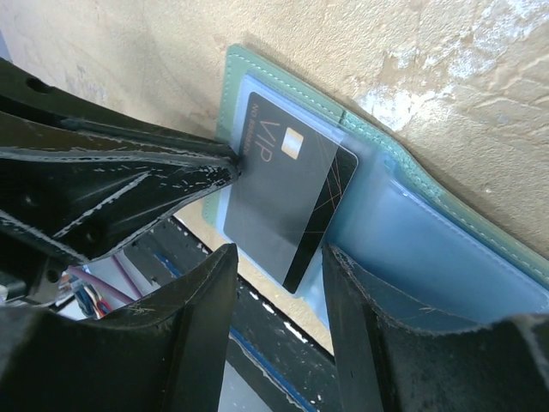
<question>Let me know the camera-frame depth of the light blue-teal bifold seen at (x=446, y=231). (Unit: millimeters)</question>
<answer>Depth: 99 mm.</answer>
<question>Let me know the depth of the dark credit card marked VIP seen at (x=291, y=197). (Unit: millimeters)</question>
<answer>Depth: 142 mm.</answer>
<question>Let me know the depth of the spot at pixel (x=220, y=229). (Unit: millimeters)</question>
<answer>Depth: 198 mm.</answer>
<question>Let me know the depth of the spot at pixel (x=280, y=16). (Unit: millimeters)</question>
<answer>Depth: 124 mm.</answer>
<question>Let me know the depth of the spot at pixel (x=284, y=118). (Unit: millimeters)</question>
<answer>Depth: 128 mm.</answer>
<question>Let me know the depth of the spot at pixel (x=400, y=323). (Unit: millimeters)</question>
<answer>Depth: 68 mm.</answer>
